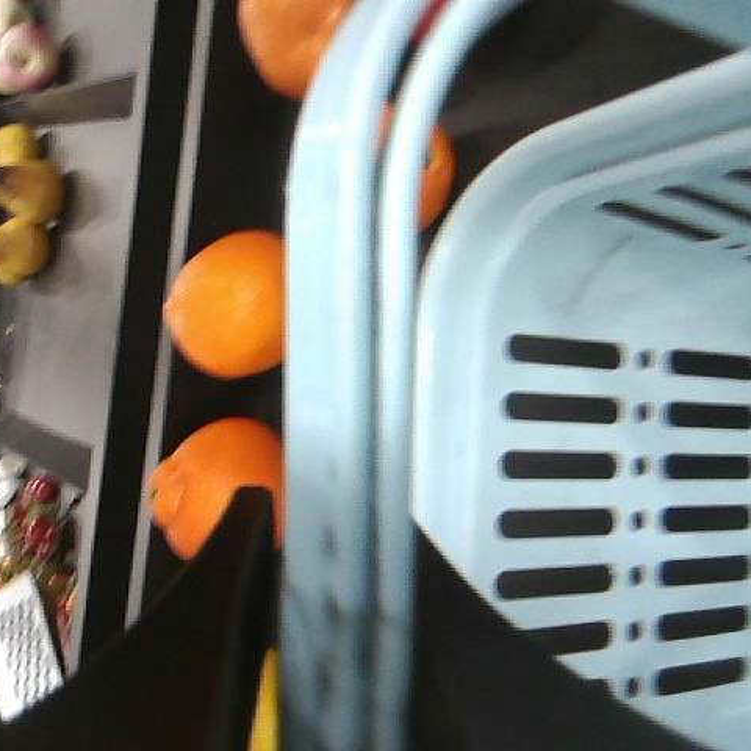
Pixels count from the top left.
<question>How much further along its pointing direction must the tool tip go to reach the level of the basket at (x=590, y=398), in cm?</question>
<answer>About 10.5 cm.</answer>
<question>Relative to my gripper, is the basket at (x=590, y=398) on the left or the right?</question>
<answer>right</answer>
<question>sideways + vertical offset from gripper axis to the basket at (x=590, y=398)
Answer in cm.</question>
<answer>8.4 cm right and 2.7 cm down.</answer>
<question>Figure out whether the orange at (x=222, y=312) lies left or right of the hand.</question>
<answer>Left.</answer>
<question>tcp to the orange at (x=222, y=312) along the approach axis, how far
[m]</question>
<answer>0.342 m forward.</answer>
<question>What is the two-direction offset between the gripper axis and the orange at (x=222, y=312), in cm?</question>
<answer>4.8 cm left and 8.3 cm down.</answer>
